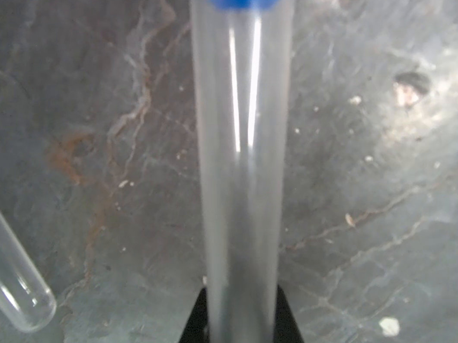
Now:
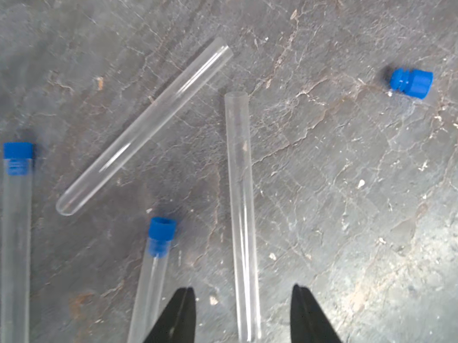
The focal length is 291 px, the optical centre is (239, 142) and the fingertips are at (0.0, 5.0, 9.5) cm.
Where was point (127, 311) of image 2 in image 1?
[181, 155]
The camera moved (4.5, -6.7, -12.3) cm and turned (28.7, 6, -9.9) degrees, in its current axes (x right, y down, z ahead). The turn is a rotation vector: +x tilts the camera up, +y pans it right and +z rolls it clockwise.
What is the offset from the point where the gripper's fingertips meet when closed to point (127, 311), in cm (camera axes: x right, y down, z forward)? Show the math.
In image 1: (181, 155)
Lens distortion: small
With the camera's turn undone = (181, 155) rotated by (-28.7, -6, 9.9) degrees = (120, 305)
Shift in x = 120 - 127 = -7 px, too small to triangulate
Depth ≈ 19.0 cm
Right of the camera ≈ -7.3 cm
Down from the camera ≈ 10.4 cm
From the fingertips = (right, down, depth) - fingertips = (-7.3, 10.4, 19.0) - (0.0, 5.0, 9.5) = (-7.3, 5.4, 9.5) cm
Between the fingers? no
